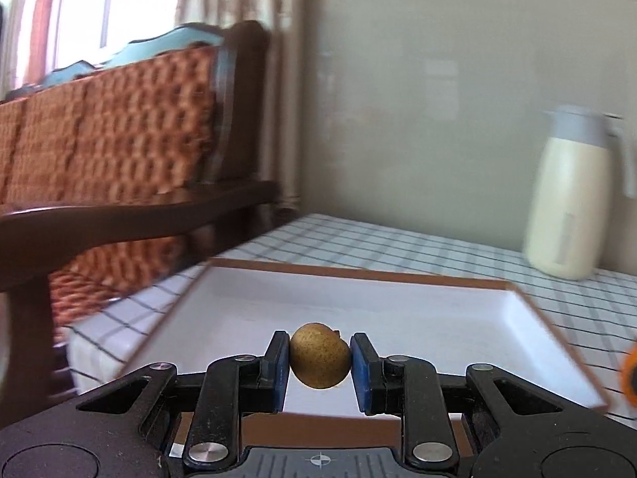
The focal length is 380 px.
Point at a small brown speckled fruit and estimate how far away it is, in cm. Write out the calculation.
Position in the image: (320, 356)
Edge pixels: (320, 323), (320, 389)
Apparent size = 389 − 323 = 66 px
Actual size ≈ 2.4 cm
Depth = focal length × actual size ÷ apparent size = 380 × 2.4 ÷ 66 = 13.8 cm
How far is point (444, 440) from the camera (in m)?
0.064
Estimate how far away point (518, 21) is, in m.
0.550
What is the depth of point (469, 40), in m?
0.602
